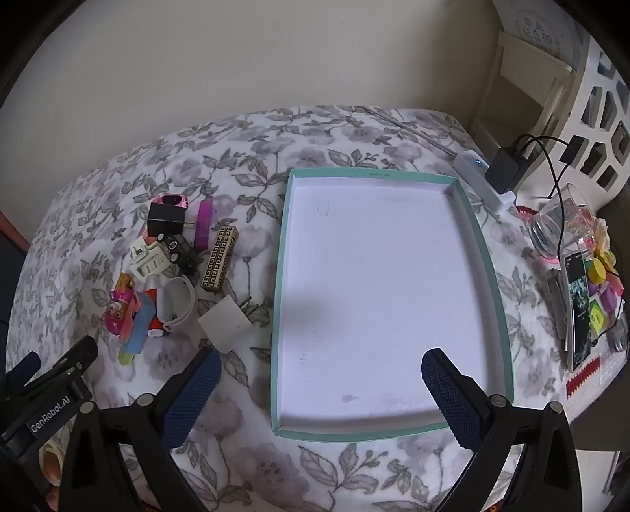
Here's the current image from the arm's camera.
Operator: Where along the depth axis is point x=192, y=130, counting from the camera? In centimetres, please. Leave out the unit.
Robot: 40.8
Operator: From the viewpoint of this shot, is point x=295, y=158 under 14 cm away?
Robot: Nope
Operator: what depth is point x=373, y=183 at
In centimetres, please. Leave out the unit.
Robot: 29.6
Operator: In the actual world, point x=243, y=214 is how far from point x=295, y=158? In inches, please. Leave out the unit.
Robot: 4.9
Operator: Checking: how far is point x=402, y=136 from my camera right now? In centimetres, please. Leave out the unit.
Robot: 36.1
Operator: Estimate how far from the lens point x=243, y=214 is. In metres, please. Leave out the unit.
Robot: 0.294
